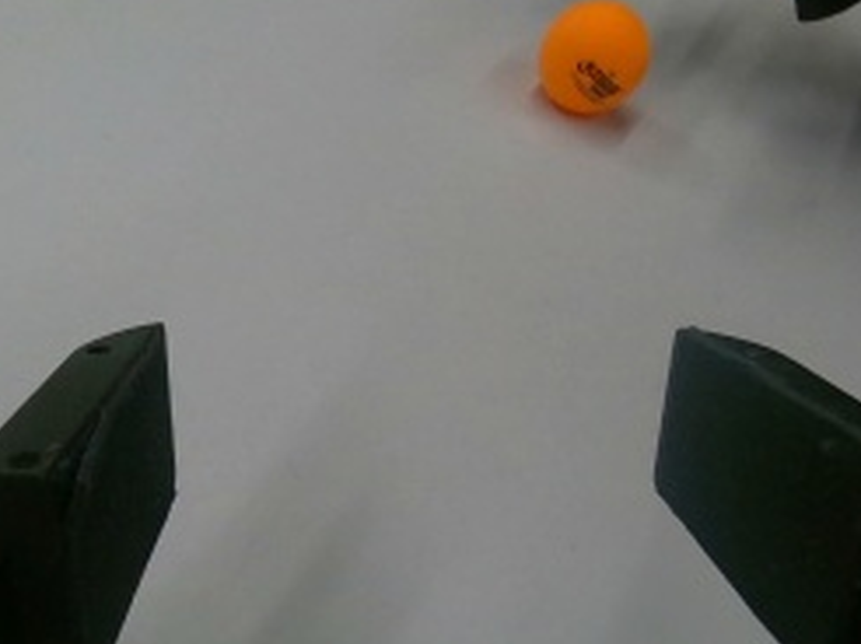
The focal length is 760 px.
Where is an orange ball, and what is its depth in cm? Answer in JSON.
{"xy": [593, 43], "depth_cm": 27.0}
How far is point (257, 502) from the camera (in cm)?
17.2
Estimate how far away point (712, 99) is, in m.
0.32
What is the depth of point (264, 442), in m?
0.18
